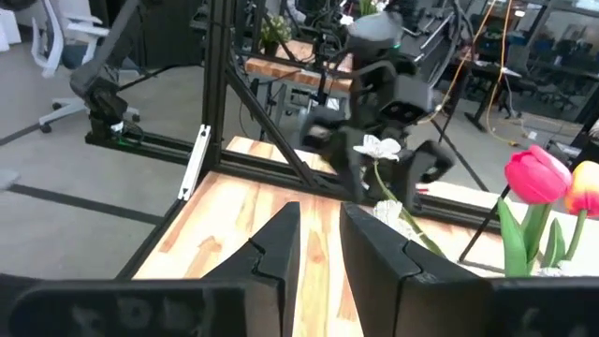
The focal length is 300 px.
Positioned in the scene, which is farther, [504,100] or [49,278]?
[504,100]

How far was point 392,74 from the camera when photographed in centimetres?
35.0

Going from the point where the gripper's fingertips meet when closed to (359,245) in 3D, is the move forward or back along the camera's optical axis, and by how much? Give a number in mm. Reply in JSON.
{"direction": "back", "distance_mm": 29}

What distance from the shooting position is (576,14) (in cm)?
379.5

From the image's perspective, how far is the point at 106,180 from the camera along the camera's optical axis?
1.823 meters

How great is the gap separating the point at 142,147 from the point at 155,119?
2128 mm

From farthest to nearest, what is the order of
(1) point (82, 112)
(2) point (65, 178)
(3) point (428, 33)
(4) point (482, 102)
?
(4) point (482, 102), (1) point (82, 112), (2) point (65, 178), (3) point (428, 33)

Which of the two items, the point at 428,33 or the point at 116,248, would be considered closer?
the point at 428,33

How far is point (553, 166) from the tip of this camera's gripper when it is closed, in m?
0.235

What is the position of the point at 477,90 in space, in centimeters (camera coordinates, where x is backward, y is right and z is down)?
(-408.0, 243.7, -101.7)

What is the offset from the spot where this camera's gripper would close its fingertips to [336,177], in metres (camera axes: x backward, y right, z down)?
(-0.592, 0.078, 0.009)

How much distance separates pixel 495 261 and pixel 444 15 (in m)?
0.474

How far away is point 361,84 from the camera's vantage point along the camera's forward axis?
0.360 meters

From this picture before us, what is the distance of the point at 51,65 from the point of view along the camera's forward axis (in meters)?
1.919

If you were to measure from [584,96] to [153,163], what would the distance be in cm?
518.4

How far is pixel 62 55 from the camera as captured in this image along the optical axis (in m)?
1.974

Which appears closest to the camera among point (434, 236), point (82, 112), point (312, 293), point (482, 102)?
point (312, 293)

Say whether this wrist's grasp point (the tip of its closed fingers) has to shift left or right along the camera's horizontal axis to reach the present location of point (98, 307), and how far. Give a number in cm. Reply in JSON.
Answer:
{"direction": "left", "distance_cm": 3.3}

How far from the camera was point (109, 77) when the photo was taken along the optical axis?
24.10 inches

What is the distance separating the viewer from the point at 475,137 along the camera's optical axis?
11.975 feet

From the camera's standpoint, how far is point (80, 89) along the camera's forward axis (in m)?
0.588

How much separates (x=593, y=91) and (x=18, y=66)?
21.832ft

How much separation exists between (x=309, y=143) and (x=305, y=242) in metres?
0.242

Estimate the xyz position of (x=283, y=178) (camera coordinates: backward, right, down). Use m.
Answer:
(-0.666, -0.032, 0.028)

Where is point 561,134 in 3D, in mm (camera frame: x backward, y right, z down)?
(-3953, 3468, -409)

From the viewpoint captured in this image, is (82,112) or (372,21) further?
(82,112)

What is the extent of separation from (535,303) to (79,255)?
171.7 cm
